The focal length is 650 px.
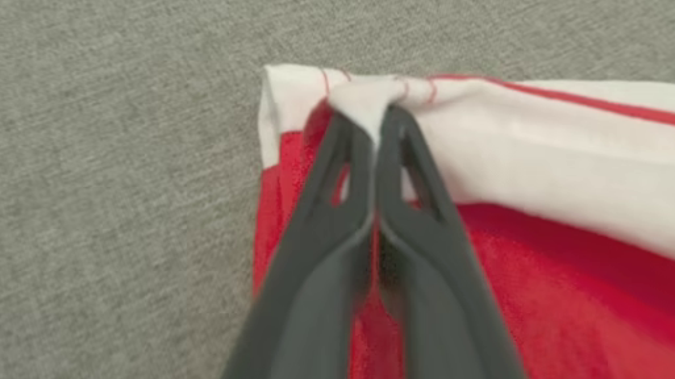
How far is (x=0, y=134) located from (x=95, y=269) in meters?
0.037

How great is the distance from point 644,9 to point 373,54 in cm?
7.8

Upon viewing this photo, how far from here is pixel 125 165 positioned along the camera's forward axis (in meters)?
0.129

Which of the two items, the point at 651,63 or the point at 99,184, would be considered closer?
the point at 99,184

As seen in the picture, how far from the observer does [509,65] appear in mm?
150

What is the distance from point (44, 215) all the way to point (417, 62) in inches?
3.35

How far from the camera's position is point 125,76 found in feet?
0.459

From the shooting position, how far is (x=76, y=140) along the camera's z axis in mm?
131

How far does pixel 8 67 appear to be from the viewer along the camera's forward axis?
139mm

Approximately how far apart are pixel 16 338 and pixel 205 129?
0.167 feet

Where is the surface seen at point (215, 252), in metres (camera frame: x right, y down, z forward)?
(-0.023, 0.011, 0.122)

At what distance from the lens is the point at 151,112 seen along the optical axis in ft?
0.445

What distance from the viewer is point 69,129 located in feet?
0.432

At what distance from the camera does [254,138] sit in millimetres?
134

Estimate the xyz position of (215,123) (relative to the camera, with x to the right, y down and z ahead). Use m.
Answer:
(-0.026, -0.014, 0.135)

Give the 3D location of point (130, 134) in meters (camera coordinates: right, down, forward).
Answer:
(-0.043, -0.011, 0.133)

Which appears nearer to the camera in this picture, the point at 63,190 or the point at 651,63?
the point at 63,190

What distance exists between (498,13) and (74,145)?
0.105m

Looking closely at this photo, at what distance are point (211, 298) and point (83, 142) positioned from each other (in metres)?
0.043

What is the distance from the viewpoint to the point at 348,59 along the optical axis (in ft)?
0.479
